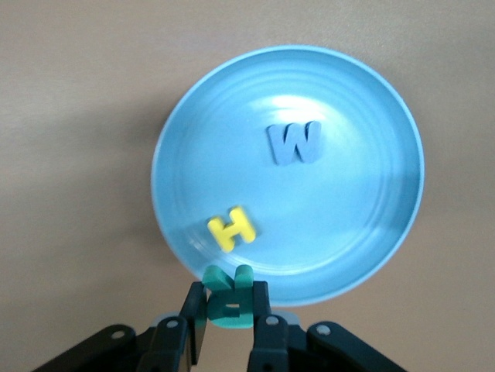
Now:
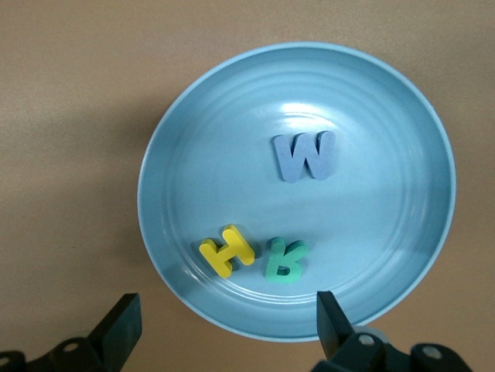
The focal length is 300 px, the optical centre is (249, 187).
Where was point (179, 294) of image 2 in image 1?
[188, 265]
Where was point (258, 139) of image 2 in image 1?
[255, 129]
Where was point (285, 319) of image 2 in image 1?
[280, 287]
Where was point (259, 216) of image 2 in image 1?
[257, 197]
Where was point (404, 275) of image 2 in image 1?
[382, 246]
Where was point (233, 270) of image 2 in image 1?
[235, 246]
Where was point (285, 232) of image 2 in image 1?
[280, 210]
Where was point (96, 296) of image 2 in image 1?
[113, 271]
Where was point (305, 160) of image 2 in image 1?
[296, 146]
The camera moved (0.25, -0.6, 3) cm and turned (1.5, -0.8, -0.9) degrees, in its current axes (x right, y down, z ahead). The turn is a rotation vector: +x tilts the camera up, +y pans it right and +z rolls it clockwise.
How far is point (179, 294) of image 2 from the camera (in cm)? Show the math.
Match in image 1: (188, 265)
Lens distortion: small
Without the rotation = (188, 265) rotated by (-1.5, 0.8, 0.9) degrees = (191, 272)
Shift in y = 272 - 294 = -22 px
Pixels from centre = 272 - 187 = 85 px
Depth = (focal length * move down - pixels from centre * move ahead) / shift = (300 * (-0.6) - 85 * 3) / (-22) = (-180 - 255) / (-22) = -435 / (-22) = 19.8 cm
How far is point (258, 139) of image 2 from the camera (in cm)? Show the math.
Match in image 1: (255, 129)
Lens distortion: small
Without the rotation = (255, 129) rotated by (-1.5, 0.8, 0.9) degrees = (260, 137)
Shift in x = 260 - 258 = 2 px, too small to triangulate
Depth by eye ≈ 19.4 cm
